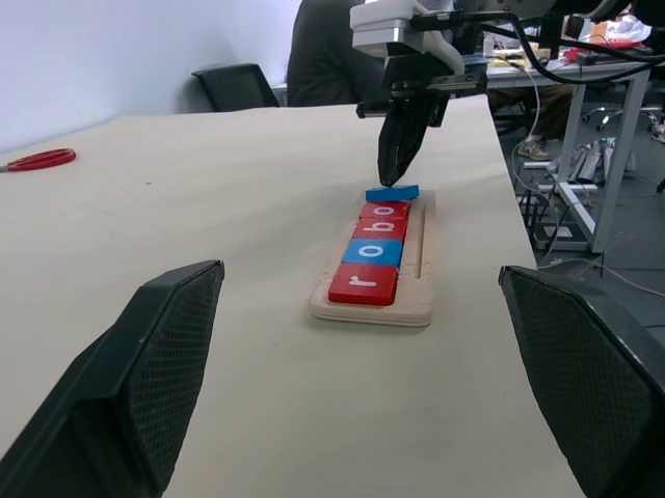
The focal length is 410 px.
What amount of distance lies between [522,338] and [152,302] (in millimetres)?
78

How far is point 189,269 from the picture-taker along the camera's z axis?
8.9 centimetres

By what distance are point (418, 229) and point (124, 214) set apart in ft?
0.865

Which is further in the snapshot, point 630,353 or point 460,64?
point 460,64

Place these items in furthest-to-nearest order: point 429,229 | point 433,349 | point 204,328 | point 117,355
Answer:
point 429,229, point 433,349, point 204,328, point 117,355

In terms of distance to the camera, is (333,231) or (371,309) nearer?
(371,309)

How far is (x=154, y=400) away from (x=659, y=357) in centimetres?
7.7

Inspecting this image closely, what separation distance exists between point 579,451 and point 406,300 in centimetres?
12.9

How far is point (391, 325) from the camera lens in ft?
0.636

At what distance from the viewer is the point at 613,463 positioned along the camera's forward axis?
0.205 feet

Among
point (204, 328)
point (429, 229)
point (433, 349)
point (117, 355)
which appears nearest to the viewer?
point (117, 355)

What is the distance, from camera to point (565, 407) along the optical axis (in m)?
0.074

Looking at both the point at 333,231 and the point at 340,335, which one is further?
the point at 333,231

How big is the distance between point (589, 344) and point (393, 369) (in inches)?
4.26

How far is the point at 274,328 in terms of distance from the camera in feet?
0.661

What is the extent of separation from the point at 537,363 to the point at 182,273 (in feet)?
0.250

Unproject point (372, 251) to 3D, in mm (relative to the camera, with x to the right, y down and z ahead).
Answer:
(24, 0, 237)

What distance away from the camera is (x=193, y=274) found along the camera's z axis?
8.4 centimetres

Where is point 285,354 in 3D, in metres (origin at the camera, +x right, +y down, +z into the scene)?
(-0.021, 0.046, 0.184)

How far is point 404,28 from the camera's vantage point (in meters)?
0.254

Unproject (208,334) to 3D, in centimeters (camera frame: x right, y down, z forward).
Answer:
(-2.7, 1.8, 9.1)

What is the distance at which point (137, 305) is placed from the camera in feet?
0.230

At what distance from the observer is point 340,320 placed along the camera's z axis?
0.201m
